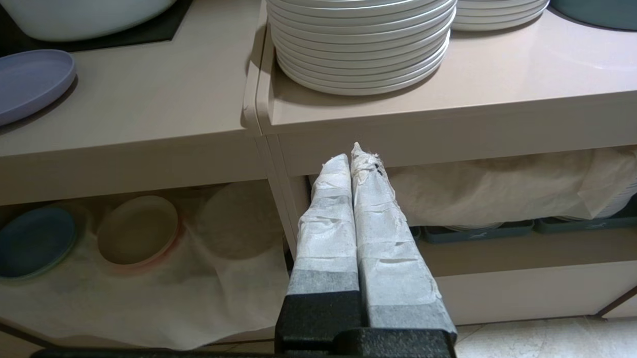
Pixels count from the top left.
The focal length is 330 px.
1. Estimate the real-world distance between the spot at column 0, row 246 and the spot at column 219, row 314. [centimetres] Just the number.
57.0
2. Point to a blue plate.
column 31, row 241
3. Where in the image can you see a wrinkled white cloth?
column 146, row 302
4. how far apart the spot at column 254, row 211 and the spot at column 201, row 64
[centimetres] Just the number.
40.6
